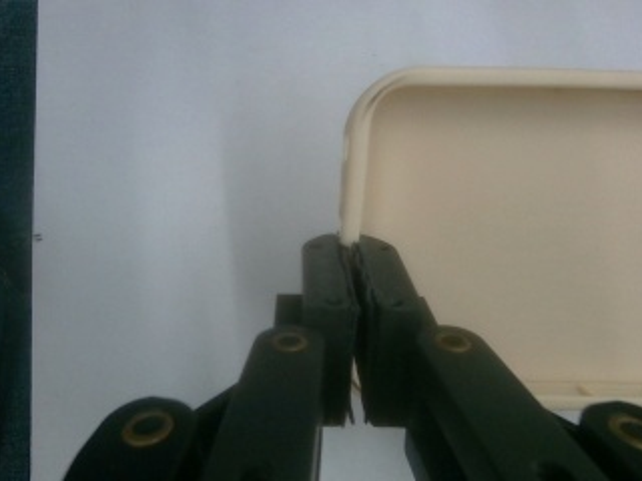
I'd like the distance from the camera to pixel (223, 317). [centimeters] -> 15.8 cm
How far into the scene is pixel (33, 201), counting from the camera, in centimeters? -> 15.4 cm
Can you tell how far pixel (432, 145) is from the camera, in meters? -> 0.142 m
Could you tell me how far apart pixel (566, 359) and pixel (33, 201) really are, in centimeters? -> 20.5 cm
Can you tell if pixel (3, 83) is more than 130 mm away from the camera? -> yes
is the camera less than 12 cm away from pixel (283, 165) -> no
